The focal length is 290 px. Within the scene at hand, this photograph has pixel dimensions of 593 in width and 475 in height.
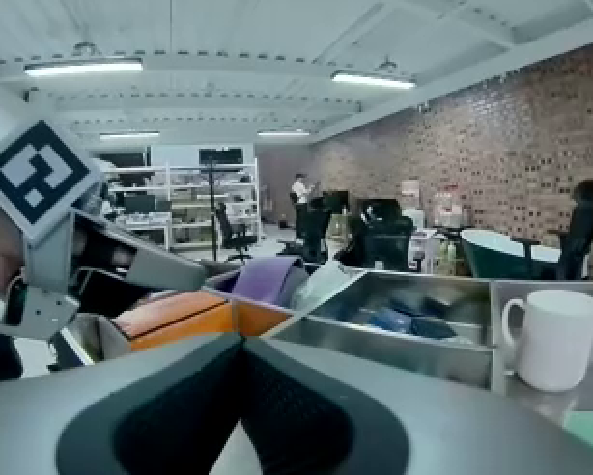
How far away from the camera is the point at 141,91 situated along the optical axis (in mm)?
3375

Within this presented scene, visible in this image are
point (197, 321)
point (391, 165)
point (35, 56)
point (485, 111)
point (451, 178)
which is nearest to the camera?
point (197, 321)

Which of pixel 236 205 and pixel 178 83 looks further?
pixel 236 205

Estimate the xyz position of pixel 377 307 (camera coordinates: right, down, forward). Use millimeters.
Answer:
(152, 132, 551)

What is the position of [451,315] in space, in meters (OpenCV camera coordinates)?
(0.267, 0.139, 0.492)

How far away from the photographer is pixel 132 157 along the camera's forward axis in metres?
3.835

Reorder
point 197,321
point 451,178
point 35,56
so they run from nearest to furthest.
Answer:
point 197,321 → point 35,56 → point 451,178

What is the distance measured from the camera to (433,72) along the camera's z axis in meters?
3.655

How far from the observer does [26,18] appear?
1450 millimetres

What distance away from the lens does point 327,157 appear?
193.74 inches

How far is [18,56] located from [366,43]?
4033 millimetres

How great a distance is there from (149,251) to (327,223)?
3.352m

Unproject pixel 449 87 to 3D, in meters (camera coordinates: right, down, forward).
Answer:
(2.160, -1.962, 3.552)

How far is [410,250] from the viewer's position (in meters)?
2.575

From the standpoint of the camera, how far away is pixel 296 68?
130.44 inches

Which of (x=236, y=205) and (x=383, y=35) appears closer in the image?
(x=383, y=35)

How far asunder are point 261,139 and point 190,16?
2417mm

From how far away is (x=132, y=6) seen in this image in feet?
5.809

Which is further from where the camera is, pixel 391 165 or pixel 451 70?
pixel 391 165

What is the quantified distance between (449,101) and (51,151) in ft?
15.156

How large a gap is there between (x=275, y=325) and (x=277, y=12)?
9.321ft

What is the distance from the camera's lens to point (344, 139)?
17.342 feet

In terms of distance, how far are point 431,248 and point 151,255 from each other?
10.844ft
